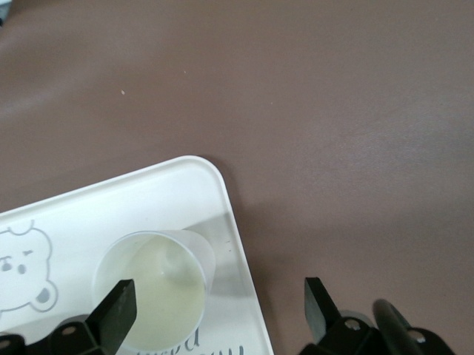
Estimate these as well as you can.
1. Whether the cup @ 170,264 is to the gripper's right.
no
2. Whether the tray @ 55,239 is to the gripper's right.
no
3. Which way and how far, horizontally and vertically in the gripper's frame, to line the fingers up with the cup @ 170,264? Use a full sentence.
The sideways and vertical offset from the gripper's axis to the cup @ 170,264 is 5.1 centimetres to the left and 3.1 centimetres down.
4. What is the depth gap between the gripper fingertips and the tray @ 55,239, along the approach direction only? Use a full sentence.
Only counting the approach direction, the tray @ 55,239 is forward of the fingertip plane by 11.5 centimetres.
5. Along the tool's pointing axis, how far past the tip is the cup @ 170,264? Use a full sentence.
In the gripper's forward direction, the gap from the tips to the cup @ 170,264 measures 9.8 centimetres.
